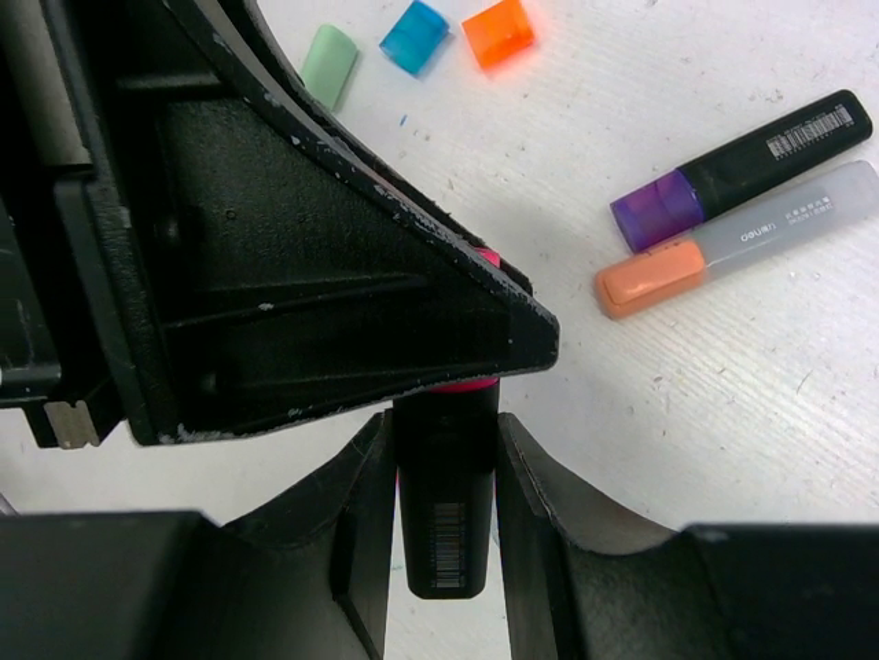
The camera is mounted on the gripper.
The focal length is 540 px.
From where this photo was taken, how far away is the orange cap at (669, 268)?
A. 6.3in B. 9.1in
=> B.
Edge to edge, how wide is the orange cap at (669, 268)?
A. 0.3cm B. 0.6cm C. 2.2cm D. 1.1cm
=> C.
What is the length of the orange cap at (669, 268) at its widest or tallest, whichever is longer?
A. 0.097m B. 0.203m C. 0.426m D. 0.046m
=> D.
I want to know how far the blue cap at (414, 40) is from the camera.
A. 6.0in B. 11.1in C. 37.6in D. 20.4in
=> B.
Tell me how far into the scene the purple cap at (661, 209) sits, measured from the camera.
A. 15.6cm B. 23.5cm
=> B.
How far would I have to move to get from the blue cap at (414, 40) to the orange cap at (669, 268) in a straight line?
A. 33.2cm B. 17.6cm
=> B.
